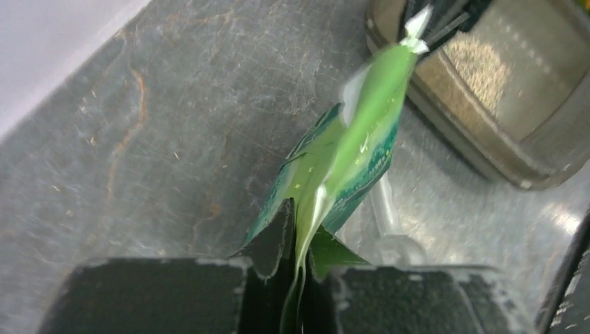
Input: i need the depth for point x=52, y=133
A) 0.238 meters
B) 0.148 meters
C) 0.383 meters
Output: C
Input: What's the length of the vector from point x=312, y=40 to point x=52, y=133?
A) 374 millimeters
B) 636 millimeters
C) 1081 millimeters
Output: A
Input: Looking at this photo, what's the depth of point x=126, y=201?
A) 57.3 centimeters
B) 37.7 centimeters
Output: B
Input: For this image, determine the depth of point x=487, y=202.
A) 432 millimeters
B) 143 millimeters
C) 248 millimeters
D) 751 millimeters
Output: A
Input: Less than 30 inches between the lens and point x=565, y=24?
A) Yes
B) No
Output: A
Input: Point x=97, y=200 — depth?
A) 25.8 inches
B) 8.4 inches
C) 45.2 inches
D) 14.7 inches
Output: D
